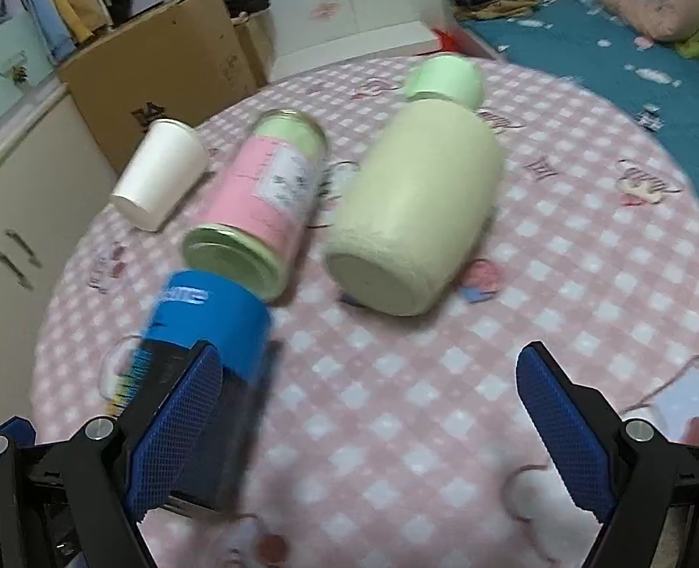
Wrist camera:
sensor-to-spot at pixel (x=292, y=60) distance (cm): 141.1
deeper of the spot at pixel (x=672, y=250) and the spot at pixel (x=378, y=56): spot at pixel (x=378, y=56)
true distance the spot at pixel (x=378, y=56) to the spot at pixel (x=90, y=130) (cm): 96.7
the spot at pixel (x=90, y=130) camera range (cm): 95.5
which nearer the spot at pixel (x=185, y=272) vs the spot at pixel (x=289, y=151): spot at pixel (x=185, y=272)
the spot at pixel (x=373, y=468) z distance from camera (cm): 17.5
